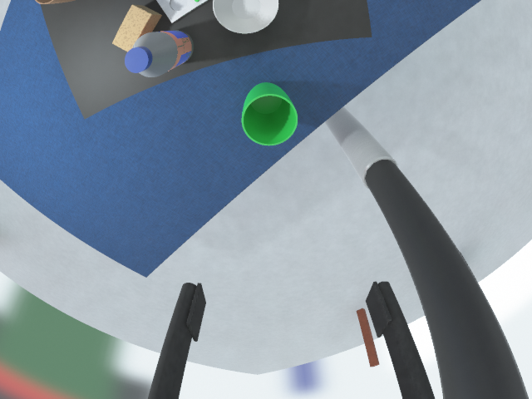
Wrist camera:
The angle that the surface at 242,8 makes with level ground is 0 deg.
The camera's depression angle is 51 deg.
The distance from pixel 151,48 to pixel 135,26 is 0.116 metres.
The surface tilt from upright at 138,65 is 90 deg.
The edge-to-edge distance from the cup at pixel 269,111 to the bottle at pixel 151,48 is 0.113 metres.
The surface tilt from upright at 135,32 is 89 deg.
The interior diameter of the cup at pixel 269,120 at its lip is 0.071 metres.
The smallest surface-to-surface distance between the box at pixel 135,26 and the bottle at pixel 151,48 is 0.023 metres.
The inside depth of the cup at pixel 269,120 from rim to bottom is 0.110 metres.
